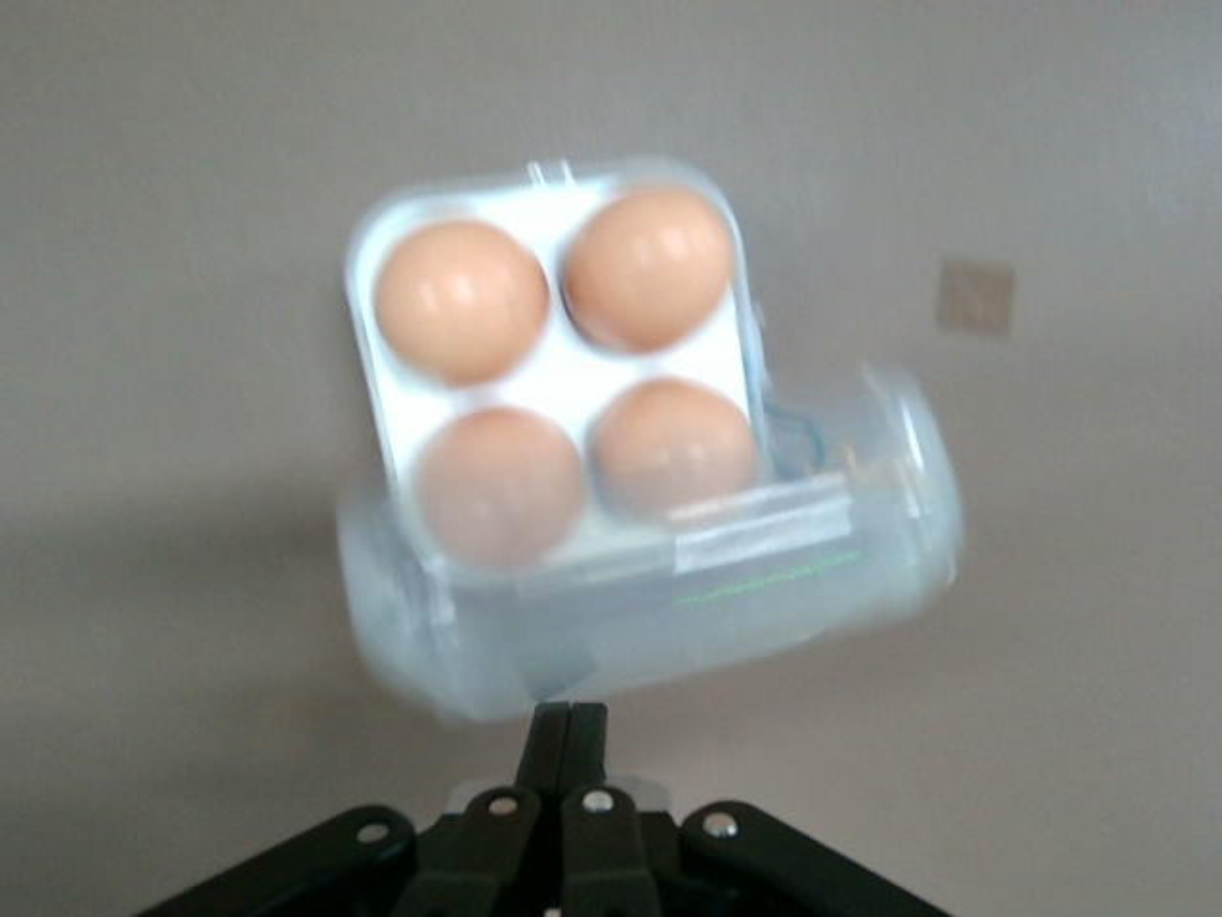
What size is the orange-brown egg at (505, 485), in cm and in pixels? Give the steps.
Real span ≈ 4.1 cm
Edge pixels: (424, 517), (579, 458)
Span in the image = √((579 − 424)² + (517 − 458)²) = 166 px
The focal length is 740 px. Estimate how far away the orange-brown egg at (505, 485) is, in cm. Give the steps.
Distance from the camera = focal length × real span / span in the image = 740 × 4.1 / 166 = 18.3 cm
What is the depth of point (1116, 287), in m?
0.26
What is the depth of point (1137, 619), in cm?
28.3
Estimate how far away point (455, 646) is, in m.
0.19
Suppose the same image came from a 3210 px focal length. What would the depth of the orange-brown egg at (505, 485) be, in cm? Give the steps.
Distance from the camera = focal length × real span / span in the image = 3210 × 4.1 / 166 = 79.3 cm
